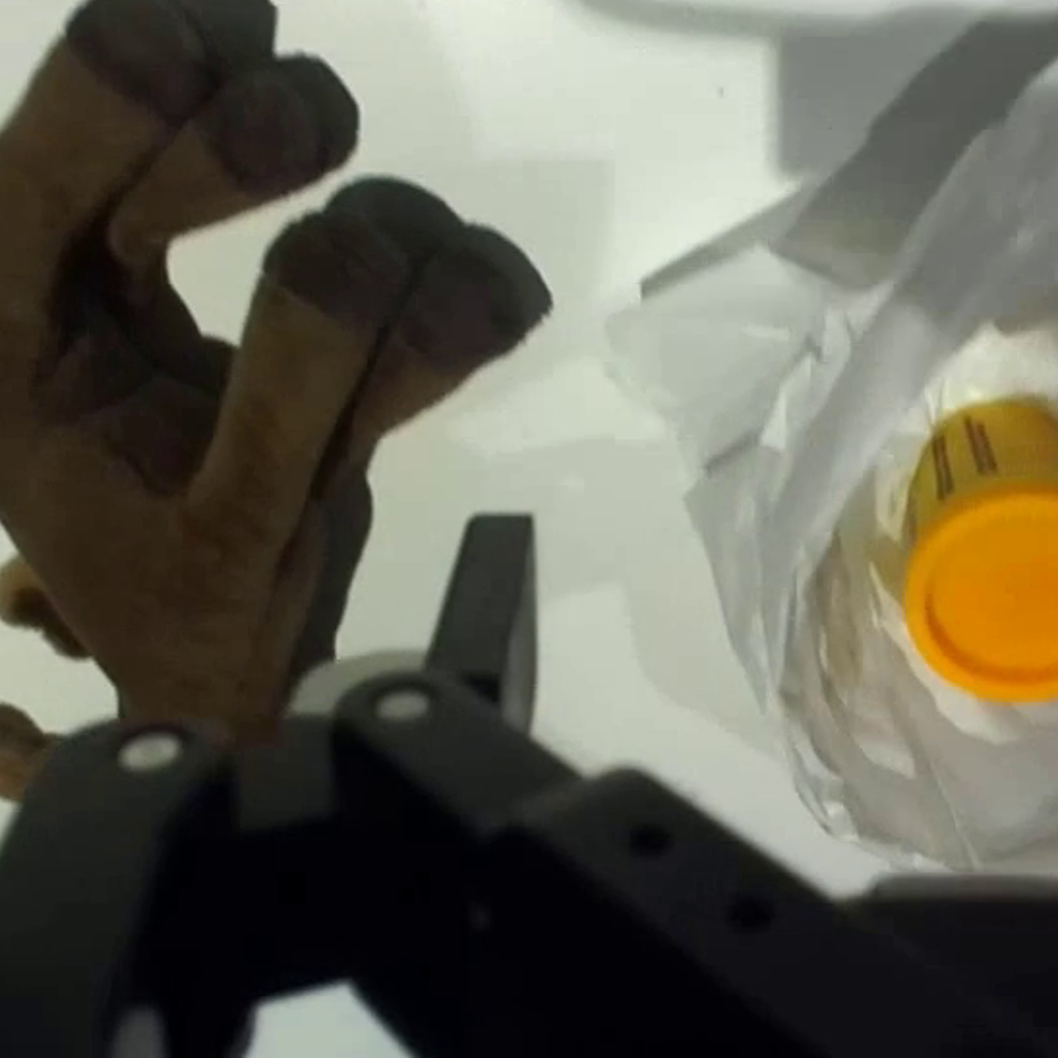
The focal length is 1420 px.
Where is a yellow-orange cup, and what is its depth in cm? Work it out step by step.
Position in the image: (1028, 577)
Edge pixels: (1028, 401), (1028, 701)
Span in pixels = 701 − 401 = 300 px
Physical span ≈ 6.8 cm
Depth = focal length × physical span ÷ span in pixels = 1420 × 6.8 ÷ 300 = 32.2 cm
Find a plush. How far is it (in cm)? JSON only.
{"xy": [159, 451], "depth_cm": 31.2}
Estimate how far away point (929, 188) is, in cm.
31.4
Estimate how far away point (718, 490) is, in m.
0.348
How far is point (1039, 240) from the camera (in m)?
0.272
